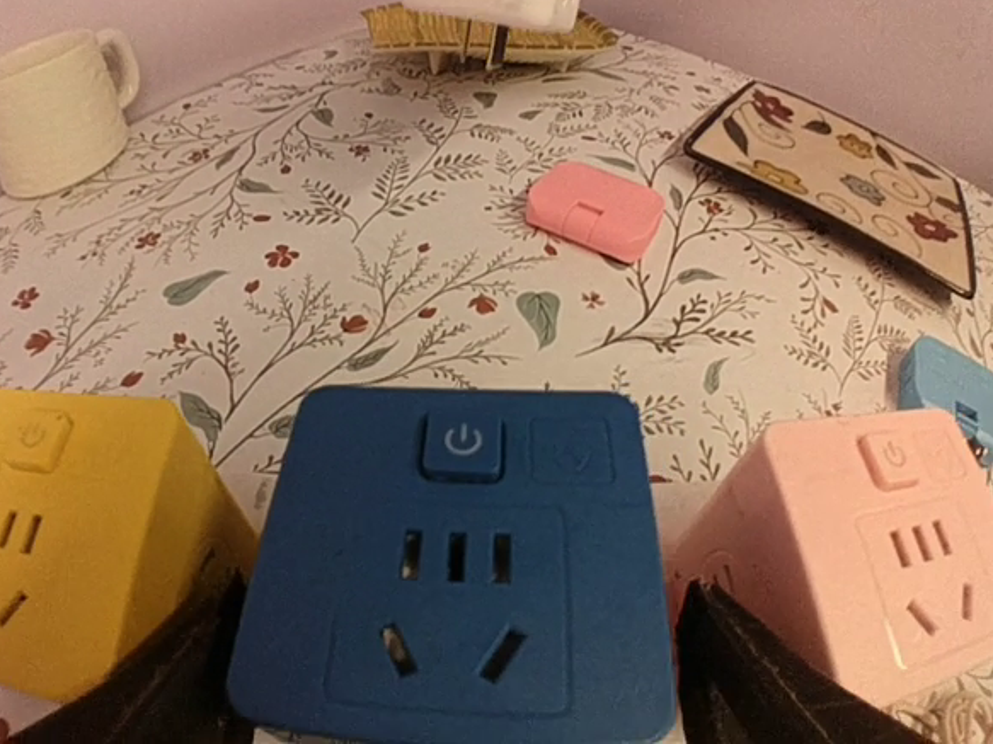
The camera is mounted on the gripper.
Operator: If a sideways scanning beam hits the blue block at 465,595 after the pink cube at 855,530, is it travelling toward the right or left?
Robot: left
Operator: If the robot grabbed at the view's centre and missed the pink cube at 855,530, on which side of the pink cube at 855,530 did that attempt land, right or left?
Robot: left
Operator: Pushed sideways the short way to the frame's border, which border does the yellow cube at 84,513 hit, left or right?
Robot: left
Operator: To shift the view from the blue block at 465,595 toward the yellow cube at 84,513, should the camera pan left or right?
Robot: left
